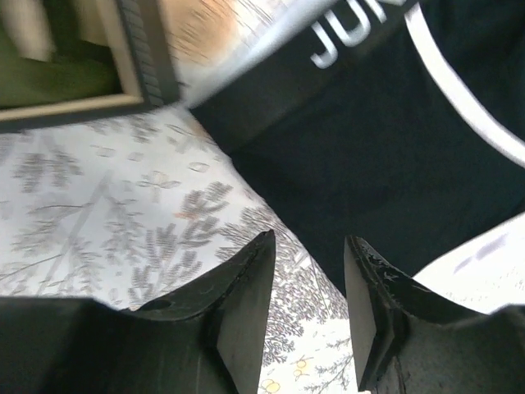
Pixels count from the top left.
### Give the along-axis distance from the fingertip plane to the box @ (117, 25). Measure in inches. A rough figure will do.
2 in

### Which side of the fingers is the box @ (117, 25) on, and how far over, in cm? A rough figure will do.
left by 7 cm

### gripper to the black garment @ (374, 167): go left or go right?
right

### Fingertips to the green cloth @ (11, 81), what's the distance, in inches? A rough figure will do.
5 in

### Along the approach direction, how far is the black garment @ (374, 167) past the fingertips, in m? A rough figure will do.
0.06 m

